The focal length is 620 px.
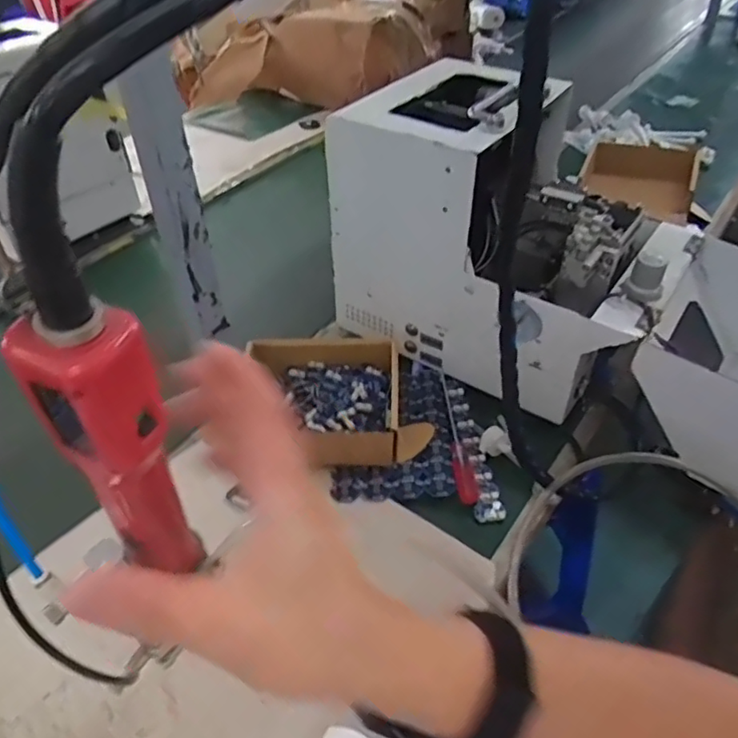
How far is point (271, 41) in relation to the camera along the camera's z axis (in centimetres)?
126.6

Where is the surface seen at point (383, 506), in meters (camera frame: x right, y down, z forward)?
(0.014, 0.129, 0.584)

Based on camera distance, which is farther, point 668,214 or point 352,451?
point 668,214

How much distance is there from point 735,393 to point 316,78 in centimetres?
104.2

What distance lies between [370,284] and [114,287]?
0.52 meters

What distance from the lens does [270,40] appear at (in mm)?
1266

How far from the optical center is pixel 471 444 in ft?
2.08

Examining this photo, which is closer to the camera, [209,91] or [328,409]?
[328,409]

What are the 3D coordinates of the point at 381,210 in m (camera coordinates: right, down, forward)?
(0.012, -0.158, 0.622)

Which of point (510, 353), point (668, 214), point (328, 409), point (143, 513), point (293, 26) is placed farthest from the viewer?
point (293, 26)

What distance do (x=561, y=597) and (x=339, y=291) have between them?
85.4 cm

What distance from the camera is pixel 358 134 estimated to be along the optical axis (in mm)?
580

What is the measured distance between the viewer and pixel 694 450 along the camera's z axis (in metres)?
0.57

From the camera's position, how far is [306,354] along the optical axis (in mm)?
705

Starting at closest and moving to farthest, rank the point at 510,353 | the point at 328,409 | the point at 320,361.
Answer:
the point at 510,353, the point at 328,409, the point at 320,361

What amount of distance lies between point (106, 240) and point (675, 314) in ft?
2.65

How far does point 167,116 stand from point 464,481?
0.40m

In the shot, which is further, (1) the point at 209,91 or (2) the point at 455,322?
(1) the point at 209,91

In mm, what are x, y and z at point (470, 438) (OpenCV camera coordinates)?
(104, 71, 640)

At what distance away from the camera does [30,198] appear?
0.17 m

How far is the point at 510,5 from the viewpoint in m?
1.69

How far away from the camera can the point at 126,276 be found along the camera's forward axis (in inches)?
39.16

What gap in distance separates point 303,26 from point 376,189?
77.5 centimetres
